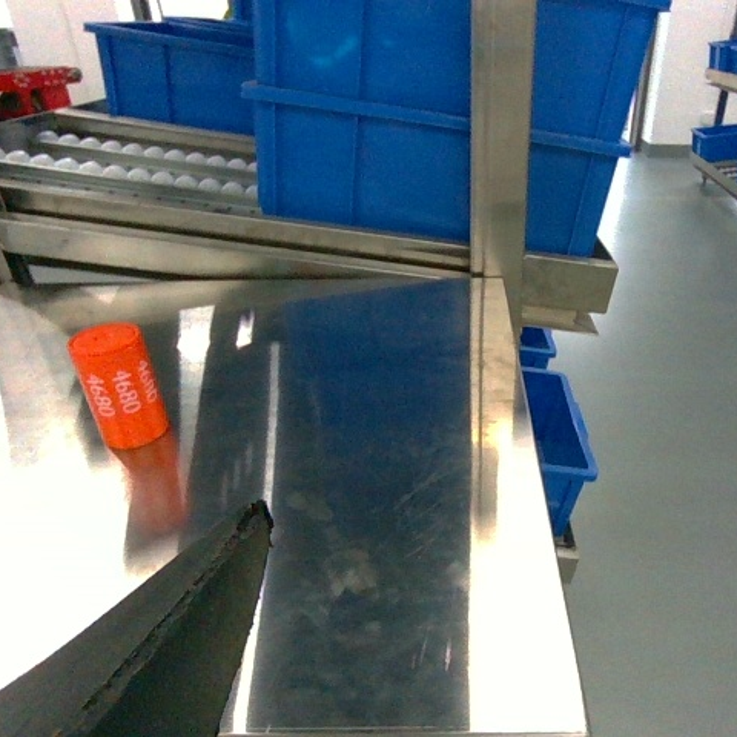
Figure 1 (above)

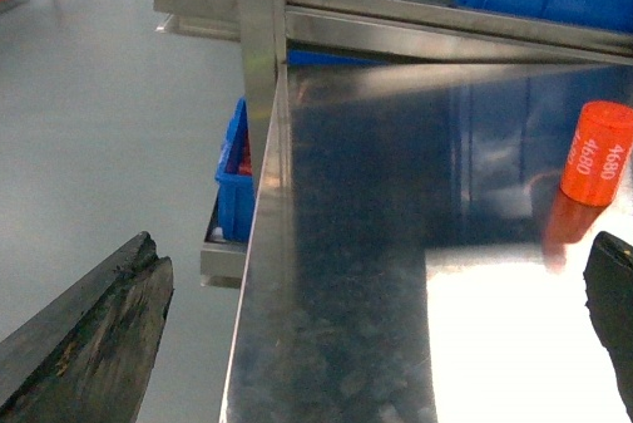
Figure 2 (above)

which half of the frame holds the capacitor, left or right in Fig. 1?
left
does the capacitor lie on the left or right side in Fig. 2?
right
